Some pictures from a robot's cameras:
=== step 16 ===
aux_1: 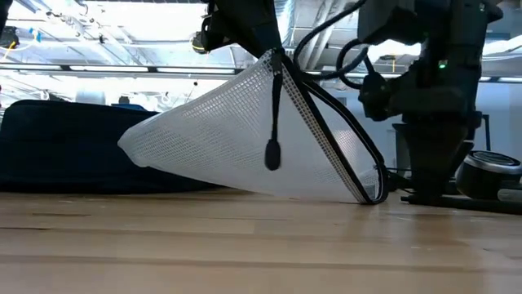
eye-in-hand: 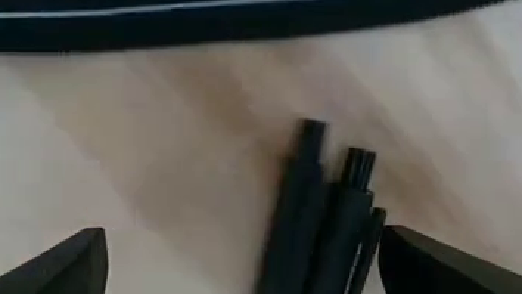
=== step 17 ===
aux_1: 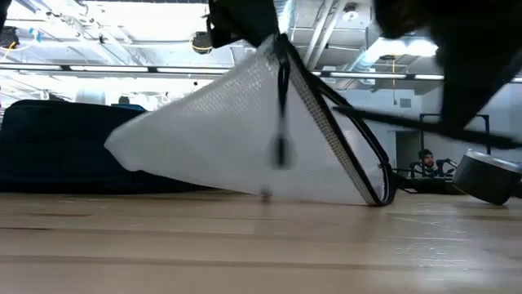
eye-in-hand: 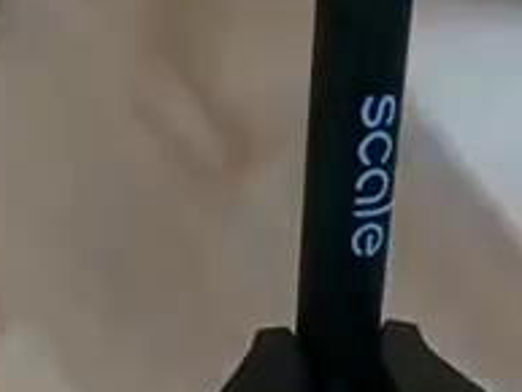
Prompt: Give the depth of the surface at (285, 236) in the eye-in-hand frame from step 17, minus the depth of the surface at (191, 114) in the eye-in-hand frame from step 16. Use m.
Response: 0.058

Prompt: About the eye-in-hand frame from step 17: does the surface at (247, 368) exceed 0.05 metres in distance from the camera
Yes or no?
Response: yes

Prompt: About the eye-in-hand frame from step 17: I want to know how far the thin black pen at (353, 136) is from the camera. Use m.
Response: 0.091

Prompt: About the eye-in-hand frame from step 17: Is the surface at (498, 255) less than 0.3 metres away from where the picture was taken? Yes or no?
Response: yes

